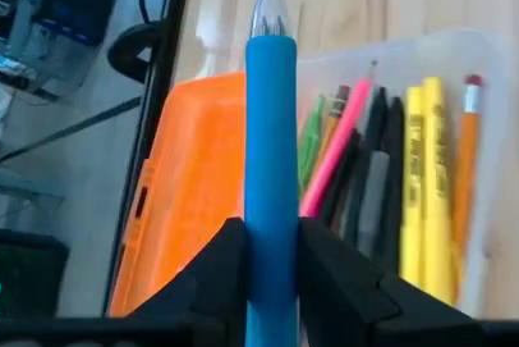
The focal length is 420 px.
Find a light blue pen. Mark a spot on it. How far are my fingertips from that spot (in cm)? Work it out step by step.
Where the fingertips would meet: pixel (277, 240), depth ≈ 11.0 cm
Light blue pen: pixel (271, 197), depth ≈ 9.4 cm
Forward = object depth - fingertip depth = 9.4 - 11.0 = -1.6 cm
Right of the fingertips ≈ -0.3 cm
Down from the fingertips ≈ -1.2 cm
Straight-line distance = sqrt(forward^2 + right^2 + down^2) = sqrt((-1.6)^2 + (-0.3)^2 + (-1.2)^2) = 2.0 cm
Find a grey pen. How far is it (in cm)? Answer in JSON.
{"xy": [380, 159], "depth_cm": 20.9}
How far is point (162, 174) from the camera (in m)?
0.341
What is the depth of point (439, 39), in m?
0.222
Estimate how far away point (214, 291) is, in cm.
6.8
